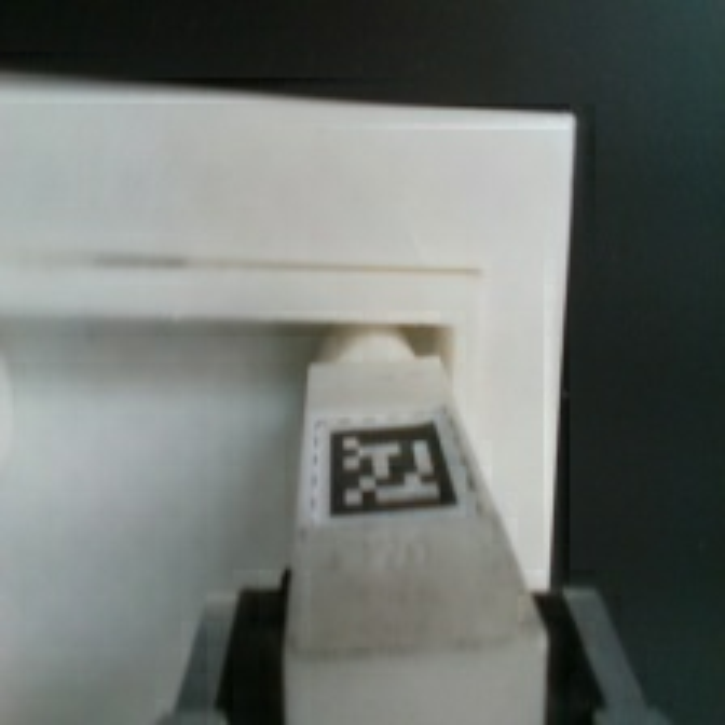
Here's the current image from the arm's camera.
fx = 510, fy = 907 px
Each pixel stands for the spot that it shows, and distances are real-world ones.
- How far from the point at x=244, y=37 is the point at x=597, y=315?
- 0.111 meters.
- distance from camera to the point at x=241, y=354?
- 0.147 meters.
- Let me know how far beyond the point at x=273, y=160 the point at x=244, y=37 sits along the viewing direction.
- 0.024 meters.
